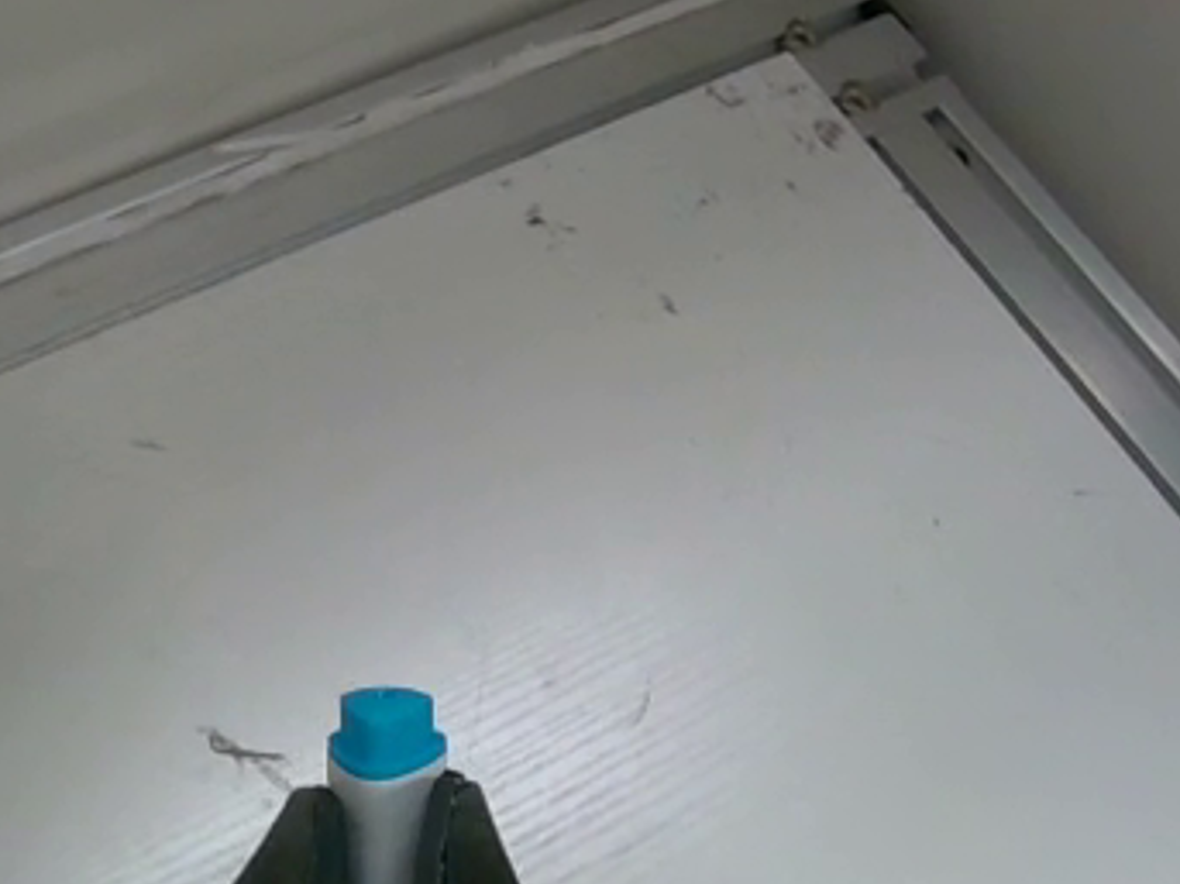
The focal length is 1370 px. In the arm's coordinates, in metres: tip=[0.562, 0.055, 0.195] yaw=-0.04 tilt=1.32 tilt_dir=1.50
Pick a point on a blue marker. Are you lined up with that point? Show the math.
Blue marker: pixel (387, 748)
Going straight down, the gripper lands at: (396, 815)
Error right in the image ≈ -0.002 m
Error up in the image ≈ 0.000 m
Image right, in the arm's axes = (cos(yaw), sin(yaw)) = (cos(-0.04), sin(-0.04)) = (0.999, -0.040)
Image up, in the arm's axes = (-sin(yaw), cos(yaw)) = (0.040, 0.999)
Move = error right * image right + error up * image up = -0.002 * (0.999, -0.040) + 0.000 * (0.040, 0.999) = (-0.002, 0.000) m
New position = tip + move = (0.562, 0.055) + (-0.002, 0.000) = (0.560, 0.055) m
Length of the move = sqrt((-0.002)^2 + 0.000^2) = 0.002 m
Lined up (within 0.02 m)? 0.002 < 0.02, so yes
